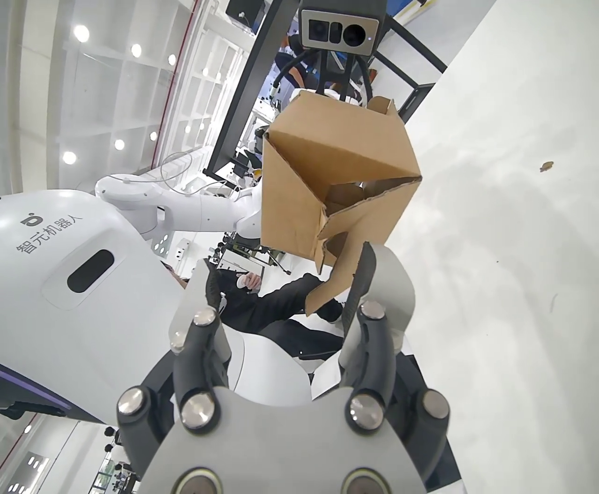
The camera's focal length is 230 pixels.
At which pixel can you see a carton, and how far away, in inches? (328, 173), 4.6 inches
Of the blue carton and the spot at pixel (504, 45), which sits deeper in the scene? I can't find the blue carton in this picture.
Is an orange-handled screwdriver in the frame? no
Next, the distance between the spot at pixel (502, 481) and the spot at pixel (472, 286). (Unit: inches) Estimated: 6.7 inches.
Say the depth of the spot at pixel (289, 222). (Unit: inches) 5.2 inches, roughly.
